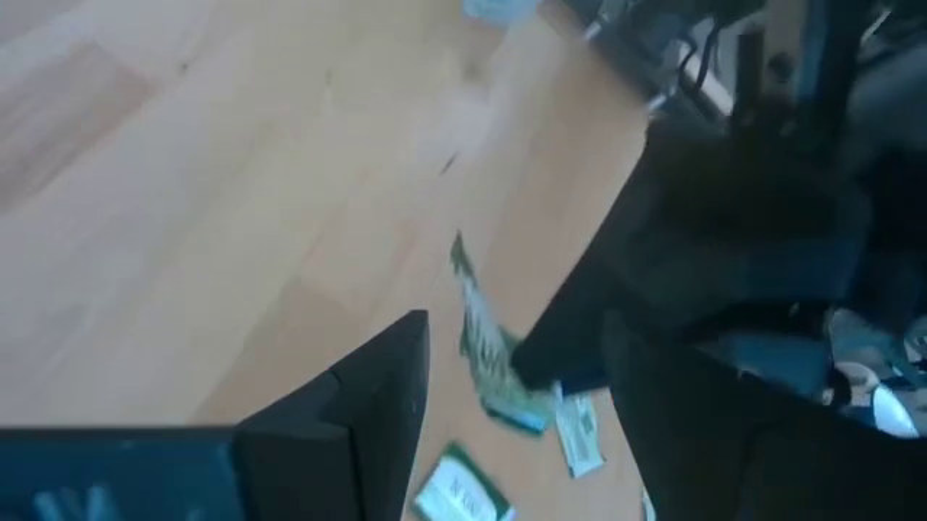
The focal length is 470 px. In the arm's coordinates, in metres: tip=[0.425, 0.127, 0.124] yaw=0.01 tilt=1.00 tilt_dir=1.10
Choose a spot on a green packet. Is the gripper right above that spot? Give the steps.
Green packet: pixel (458, 497)
Going straight down, the gripper lands at: (309, 415)
Offset right in the image ~ 0.079 m
Offset up in the image ~ -0.030 m
Image right, in the arm's axes = (cos(yaw), sin(yaw)) = (cos(0.01), sin(0.01)) = (1.000, 0.010)
Image up, in the arm's axes = (-sin(yaw), cos(yaw)) = (-0.010, 1.000)
Move = offset right * image right + offset up * image up = 0.079 * (1.000, 0.010) + (-0.030) * (-0.010, 1.000) = (0.079, -0.029) m
New position = tip + move = (0.425, 0.127) + (0.079, -0.029) = (0.504, 0.098) m
Distance to move = sqrt(0.079**2 + (-0.029)**2) = 0.084 m
Lined up (within 0.02 m)? 0.084 >= 0.02, so no
